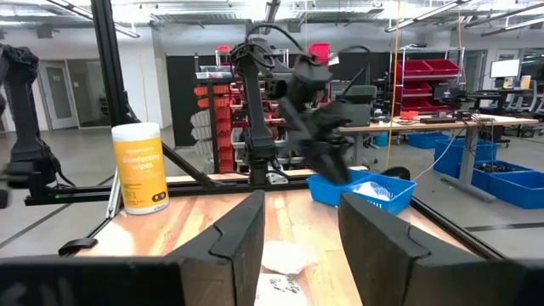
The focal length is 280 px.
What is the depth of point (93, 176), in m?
3.278
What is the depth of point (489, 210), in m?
2.356
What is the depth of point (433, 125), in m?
2.347
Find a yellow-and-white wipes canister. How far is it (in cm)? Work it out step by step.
Location: (140, 166)
Edges: (135, 124), (146, 214)
Apparent span = sqrt((146 - 135)**2 + (214 - 124)**2) = 91 px
True span ~ 21.8 cm
Distance = focal length * true span / apparent span = 280 * 21.8 / 91 = 67.1 cm
